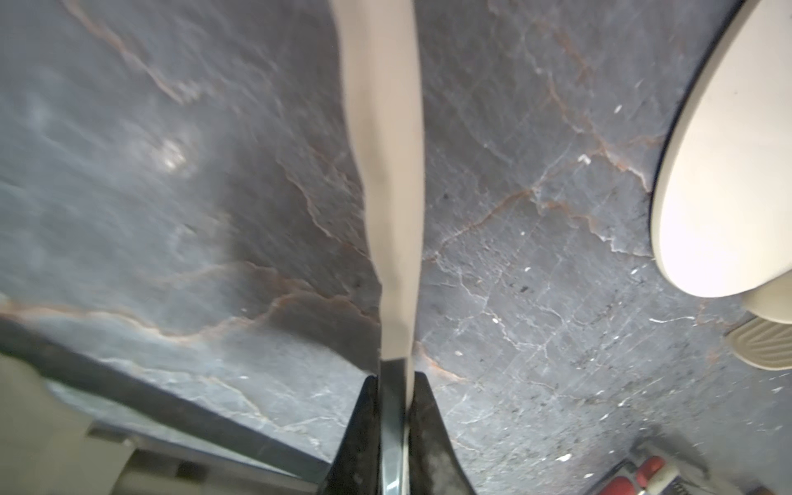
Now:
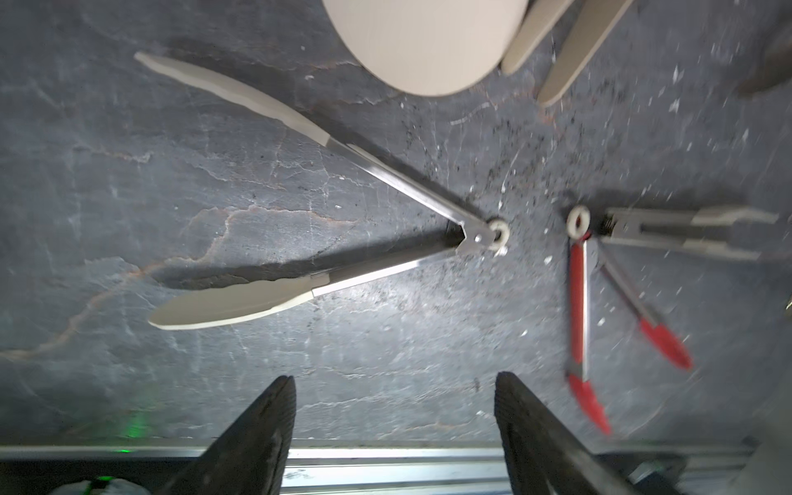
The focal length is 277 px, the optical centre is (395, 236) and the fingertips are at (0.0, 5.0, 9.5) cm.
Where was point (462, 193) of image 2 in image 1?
[588, 393]
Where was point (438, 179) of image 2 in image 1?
[584, 370]
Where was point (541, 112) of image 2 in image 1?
[714, 349]
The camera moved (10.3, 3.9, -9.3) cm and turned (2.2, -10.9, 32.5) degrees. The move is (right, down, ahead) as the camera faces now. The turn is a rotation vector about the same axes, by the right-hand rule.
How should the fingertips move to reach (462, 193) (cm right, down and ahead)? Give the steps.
Match in image 1: (588, 393)
Lens distortion: small
Corrected for the turn = (588, 393) rotated by (-2.2, 10.9, -32.5) degrees = (758, 266)
Disparity in x = 758 - 462 = 296 px
Pixels from centre = 758 - 395 = 363 px
Depth = (focal length × move right - pixels from centre × move ahead) / disparity = (277 × 10.3 - 363 × (-9.3)) / 296 = (2853.1 - (-3375.9)) / 296 = 6229 / 296 = 21.0 cm
Right of the camera ≈ 5.1 cm
Down from the camera ≈ -3.0 cm
Offset = (right, down, depth) - fingertips = (5.1, -3.0, 21.0) - (0.0, 5.0, 9.5) = (5.1, -8.0, 11.5) cm
Between the fingers? no
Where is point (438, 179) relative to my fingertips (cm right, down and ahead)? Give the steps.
Match in image 1: (584, 370)
Lens distortion: small
Corrected for the turn = (584, 370) rotated by (-2.2, 10.9, -32.5) degrees = (735, 244)
Disparity in x = 735 - 438 = 297 px
Pixels from centre = 735 - 395 = 340 px
Depth = (focal length × move right - pixels from centre × move ahead) / disparity = (277 × 10.3 - 340 × (-9.3)) / 297 = (2853.1 - (-3162)) / 297 = 6015.1 / 297 = 20.3 cm
Right of the camera ≈ 3.1 cm
Down from the camera ≈ -3.9 cm
Offset = (right, down, depth) - fingertips = (3.1, -3.9, 20.3) - (0.0, 5.0, 9.5) = (3.1, -8.9, 10.8) cm
Between the fingers? no
